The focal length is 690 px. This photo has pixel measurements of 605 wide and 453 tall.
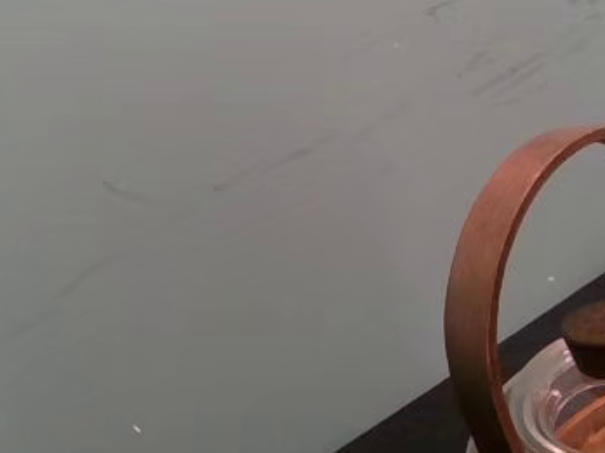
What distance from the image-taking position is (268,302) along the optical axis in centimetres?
41.6

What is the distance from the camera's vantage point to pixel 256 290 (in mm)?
413

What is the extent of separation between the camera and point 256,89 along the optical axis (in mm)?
386

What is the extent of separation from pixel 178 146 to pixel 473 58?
0.186 metres

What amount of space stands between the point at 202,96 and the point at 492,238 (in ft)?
0.751

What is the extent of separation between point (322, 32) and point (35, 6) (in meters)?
0.153

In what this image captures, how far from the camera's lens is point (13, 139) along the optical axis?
0.364 metres

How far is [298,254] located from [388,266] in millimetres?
58

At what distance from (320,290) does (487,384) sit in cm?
23.1

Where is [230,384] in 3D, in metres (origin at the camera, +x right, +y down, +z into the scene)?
(-0.042, 0.093, 0.422)

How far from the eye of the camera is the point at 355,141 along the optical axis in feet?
1.330

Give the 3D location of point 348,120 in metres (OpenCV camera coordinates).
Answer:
(0.027, -0.063, 0.402)

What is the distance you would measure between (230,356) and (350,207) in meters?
0.113

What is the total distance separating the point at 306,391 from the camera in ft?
1.426

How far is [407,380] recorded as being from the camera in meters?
0.448

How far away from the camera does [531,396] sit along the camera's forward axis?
241 mm

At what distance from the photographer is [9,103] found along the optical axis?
35.9 centimetres

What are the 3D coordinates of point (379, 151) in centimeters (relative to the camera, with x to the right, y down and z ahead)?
(4.6, -4.5, 41.1)
